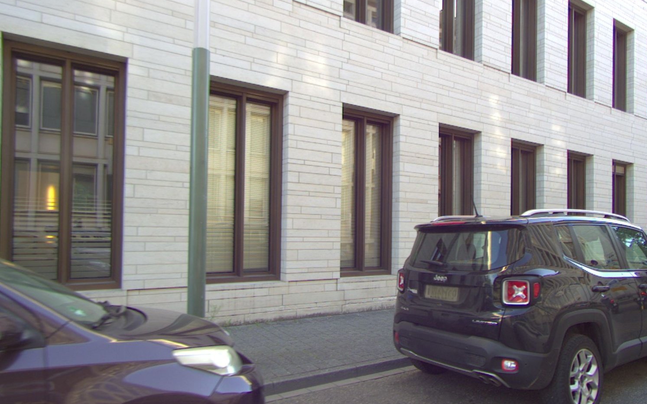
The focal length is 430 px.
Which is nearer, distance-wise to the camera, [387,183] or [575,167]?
[387,183]

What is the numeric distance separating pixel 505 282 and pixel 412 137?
17.9ft

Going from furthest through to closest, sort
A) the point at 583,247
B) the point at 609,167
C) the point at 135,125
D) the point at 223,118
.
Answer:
the point at 609,167
the point at 223,118
the point at 135,125
the point at 583,247

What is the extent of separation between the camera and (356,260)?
805cm

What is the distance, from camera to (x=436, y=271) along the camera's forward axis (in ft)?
12.4

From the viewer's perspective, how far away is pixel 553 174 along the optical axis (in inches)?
435

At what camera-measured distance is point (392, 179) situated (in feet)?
27.5

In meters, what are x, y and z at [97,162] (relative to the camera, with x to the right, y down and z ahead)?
(-5.46, -0.91, 10.55)

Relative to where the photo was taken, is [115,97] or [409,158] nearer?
[115,97]

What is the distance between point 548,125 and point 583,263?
28.1ft

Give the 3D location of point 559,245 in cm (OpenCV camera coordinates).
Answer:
(201, 36, 356)

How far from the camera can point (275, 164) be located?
23.6 ft

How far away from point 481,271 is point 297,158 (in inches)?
169

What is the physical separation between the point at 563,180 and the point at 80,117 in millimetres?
12256

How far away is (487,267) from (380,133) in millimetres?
5537

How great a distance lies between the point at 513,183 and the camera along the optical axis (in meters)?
10.7

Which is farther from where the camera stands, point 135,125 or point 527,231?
point 135,125

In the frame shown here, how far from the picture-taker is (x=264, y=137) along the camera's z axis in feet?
24.2

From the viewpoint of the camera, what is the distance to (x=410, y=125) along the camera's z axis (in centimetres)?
856

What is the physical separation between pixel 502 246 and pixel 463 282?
46cm

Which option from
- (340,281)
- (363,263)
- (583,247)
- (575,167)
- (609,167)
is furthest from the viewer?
(609,167)

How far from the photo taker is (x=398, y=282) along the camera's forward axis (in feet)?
14.8

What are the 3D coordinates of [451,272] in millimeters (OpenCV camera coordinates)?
(1105, 585, 3614)
